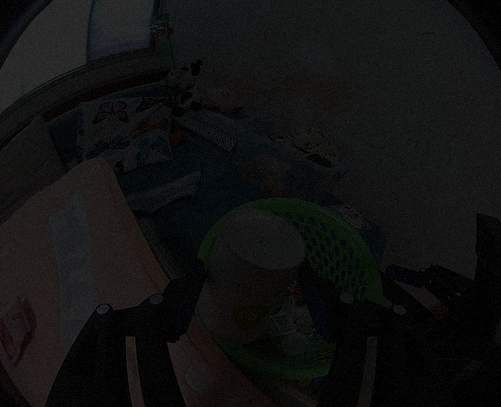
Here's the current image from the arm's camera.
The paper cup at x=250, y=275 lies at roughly 9.5 cm from the camera.
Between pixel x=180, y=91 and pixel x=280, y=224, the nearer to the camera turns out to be pixel x=280, y=224.
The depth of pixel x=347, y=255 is 30.0 cm.
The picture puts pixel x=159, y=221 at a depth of 62.6 cm.
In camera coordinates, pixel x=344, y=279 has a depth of 29.9 cm.
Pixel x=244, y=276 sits 9.6 cm from the camera.
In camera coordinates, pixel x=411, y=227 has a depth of 62.5 cm.
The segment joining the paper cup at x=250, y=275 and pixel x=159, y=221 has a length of 61.9 cm.
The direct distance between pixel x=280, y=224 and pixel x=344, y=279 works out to 25.8 cm.
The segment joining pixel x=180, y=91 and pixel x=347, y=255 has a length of 124.7 cm.
